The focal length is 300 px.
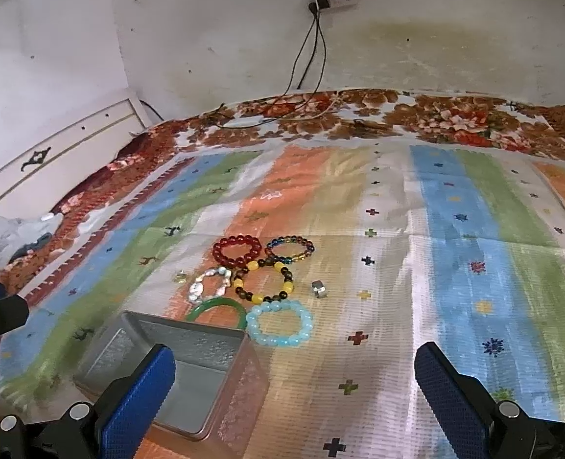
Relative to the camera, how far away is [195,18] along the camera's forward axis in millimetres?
979

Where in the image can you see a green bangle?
(218, 309)

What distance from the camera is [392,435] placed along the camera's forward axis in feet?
0.555

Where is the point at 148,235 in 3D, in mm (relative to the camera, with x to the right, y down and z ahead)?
(-245, 6, 512)

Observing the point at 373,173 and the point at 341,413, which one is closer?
the point at 341,413

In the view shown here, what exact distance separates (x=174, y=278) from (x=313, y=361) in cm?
23.1

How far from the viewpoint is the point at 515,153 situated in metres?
0.596

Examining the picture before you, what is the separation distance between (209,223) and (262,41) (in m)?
0.851

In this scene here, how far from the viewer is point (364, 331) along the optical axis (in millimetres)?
269

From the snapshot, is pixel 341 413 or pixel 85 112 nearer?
pixel 341 413

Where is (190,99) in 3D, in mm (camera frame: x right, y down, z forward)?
(-405, -582, 1199)

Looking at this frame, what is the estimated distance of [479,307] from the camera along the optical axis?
0.262 meters

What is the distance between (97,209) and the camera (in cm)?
69.7

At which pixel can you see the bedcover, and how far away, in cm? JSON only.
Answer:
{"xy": [448, 264], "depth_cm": 32.0}

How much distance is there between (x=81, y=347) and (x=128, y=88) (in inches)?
51.85

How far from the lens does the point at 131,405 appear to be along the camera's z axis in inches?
2.71

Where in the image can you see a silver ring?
(320, 289)

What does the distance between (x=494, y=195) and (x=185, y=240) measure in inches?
21.37

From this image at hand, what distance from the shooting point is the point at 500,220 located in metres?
0.374
